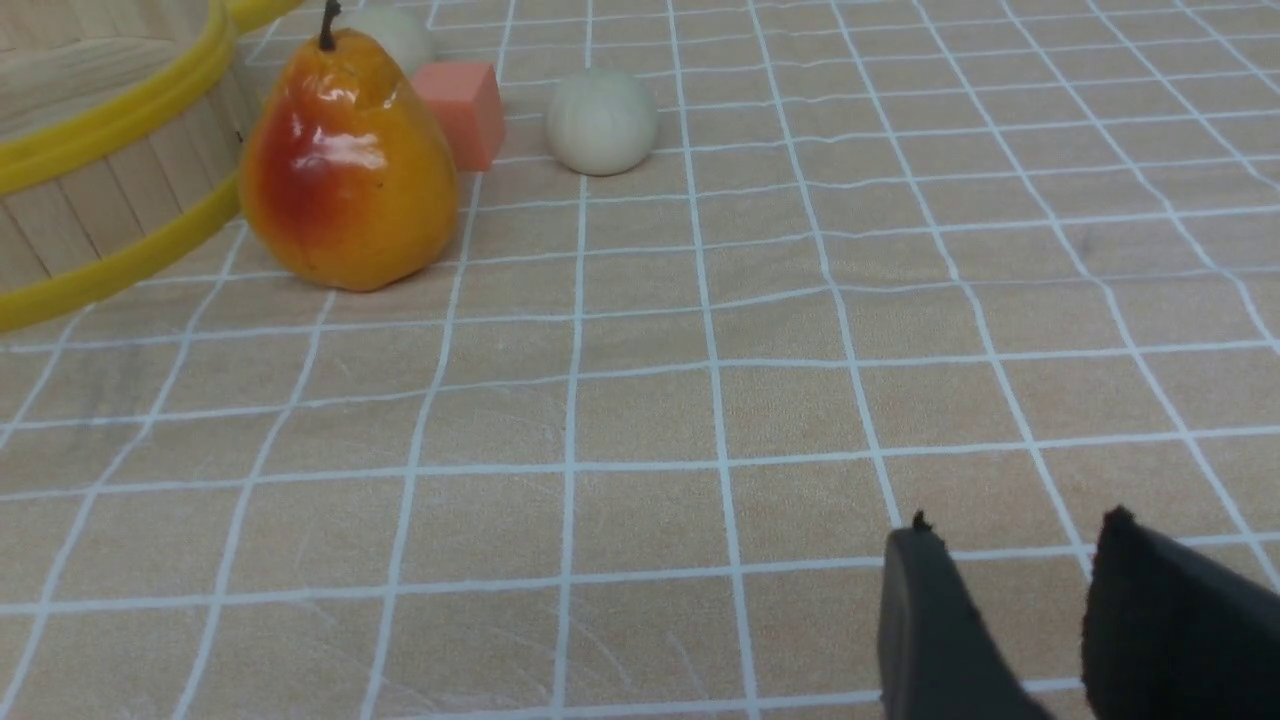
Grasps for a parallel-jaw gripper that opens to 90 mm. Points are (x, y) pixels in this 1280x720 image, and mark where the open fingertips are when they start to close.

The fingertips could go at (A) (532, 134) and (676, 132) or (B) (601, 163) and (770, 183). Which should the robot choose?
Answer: A

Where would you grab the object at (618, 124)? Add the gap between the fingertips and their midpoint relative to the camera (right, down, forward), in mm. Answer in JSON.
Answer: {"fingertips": [[524, 132], [684, 143]], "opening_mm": 77, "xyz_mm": [-26, -111, 423]}

